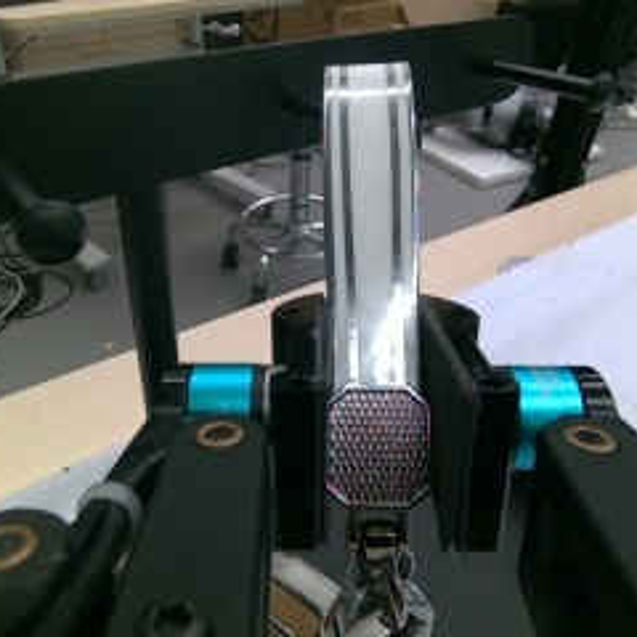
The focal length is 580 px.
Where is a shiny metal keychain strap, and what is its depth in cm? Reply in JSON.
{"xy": [378, 407], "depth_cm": 8.4}
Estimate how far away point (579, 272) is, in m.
0.430
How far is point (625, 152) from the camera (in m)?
2.507
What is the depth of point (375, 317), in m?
0.087
